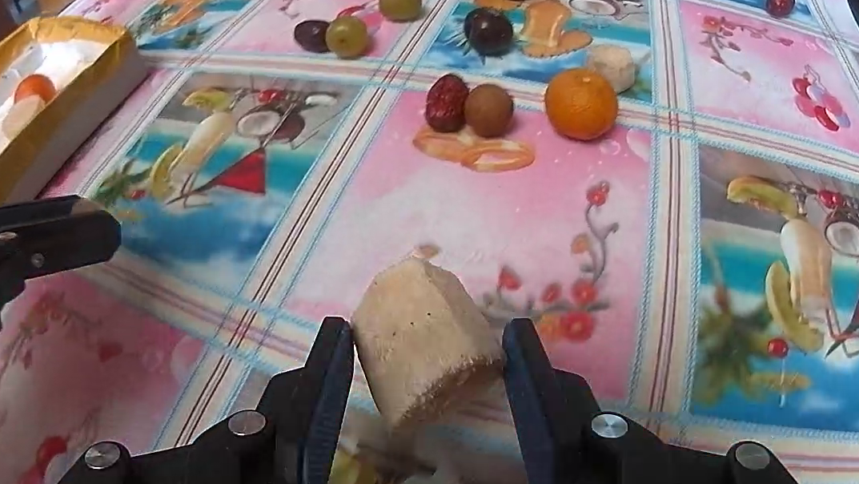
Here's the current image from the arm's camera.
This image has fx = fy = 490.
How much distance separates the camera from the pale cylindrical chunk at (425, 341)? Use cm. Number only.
10.5
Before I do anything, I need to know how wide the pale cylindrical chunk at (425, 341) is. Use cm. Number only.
3.2
